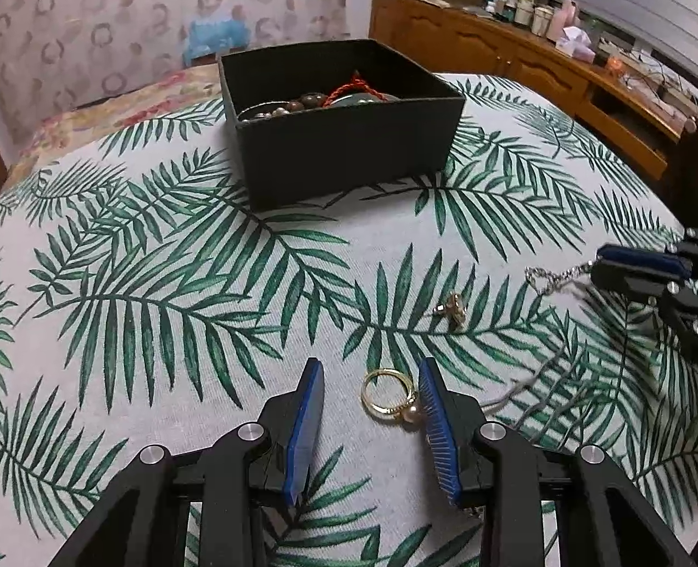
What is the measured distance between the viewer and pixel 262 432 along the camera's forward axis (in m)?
0.08

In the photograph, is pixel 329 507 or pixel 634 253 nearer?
pixel 329 507

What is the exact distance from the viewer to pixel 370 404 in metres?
0.12

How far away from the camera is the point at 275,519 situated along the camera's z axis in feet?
0.32

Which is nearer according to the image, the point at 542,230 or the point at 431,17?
the point at 542,230

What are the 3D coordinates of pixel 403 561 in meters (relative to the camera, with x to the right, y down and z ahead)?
(0.017, 0.100, 0.090)

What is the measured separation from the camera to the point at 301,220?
0.18m

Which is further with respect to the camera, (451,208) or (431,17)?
(431,17)

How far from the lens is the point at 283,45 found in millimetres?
205

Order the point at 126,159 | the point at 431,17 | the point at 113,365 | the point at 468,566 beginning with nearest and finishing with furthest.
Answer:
1. the point at 468,566
2. the point at 113,365
3. the point at 126,159
4. the point at 431,17

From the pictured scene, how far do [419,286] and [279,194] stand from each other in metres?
0.09

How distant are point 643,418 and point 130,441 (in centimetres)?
24.6

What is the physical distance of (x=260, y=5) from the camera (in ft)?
4.51

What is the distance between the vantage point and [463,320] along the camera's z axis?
14.2cm

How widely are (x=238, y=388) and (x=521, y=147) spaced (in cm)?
27.7

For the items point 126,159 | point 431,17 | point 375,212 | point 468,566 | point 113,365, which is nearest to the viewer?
point 468,566

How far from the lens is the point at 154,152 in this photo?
21.4 cm

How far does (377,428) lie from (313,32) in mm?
2184

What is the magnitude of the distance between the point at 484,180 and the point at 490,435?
7.27 inches

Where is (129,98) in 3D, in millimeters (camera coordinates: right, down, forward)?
(-835, -684, 925)

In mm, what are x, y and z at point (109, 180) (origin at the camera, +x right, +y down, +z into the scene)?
(-179, -76, 196)

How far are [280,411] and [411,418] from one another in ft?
0.18

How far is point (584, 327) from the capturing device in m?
0.15
